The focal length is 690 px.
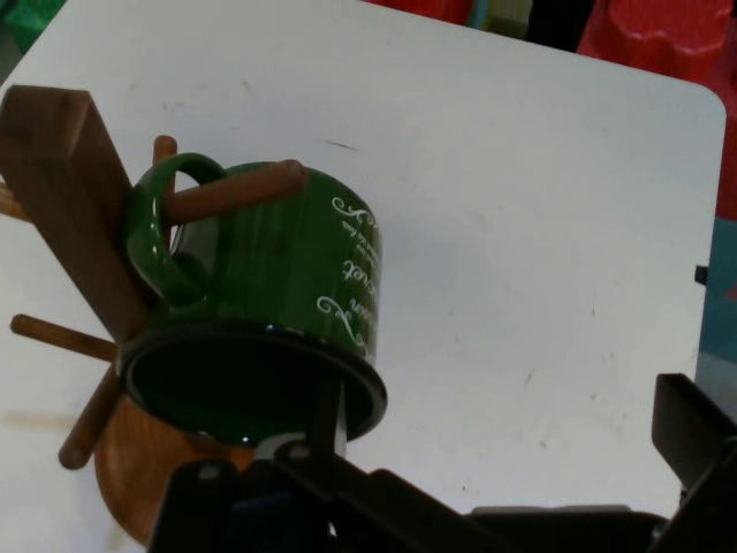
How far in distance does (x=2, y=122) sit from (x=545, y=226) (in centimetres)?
43.4

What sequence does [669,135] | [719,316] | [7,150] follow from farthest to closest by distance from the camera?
[719,316] → [669,135] → [7,150]

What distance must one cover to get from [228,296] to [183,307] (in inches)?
0.56

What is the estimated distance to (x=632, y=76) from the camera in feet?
2.046

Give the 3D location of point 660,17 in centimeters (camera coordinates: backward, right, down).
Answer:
(-71.7, 29.7, -26.3)

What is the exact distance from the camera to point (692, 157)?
58.0 cm

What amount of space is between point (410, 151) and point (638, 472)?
29.7cm

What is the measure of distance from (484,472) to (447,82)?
0.341 m

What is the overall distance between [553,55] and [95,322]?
450mm

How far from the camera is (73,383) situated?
1.575ft

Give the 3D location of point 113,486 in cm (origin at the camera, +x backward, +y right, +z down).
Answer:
(-43.1, -15.7, 12.9)

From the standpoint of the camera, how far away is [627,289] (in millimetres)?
519

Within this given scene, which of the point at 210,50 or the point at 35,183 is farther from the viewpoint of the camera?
the point at 210,50

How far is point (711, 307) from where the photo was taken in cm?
99.6

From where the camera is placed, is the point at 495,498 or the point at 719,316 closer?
the point at 495,498

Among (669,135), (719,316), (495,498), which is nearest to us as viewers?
(495,498)

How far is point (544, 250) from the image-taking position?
0.534 meters

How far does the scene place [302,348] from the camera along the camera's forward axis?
213mm

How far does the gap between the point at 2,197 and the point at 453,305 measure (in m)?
0.348

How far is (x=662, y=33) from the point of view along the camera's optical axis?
0.708 meters

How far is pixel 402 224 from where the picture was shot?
1.786 ft

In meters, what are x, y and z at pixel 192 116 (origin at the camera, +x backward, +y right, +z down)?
(-0.594, -0.149, -0.135)
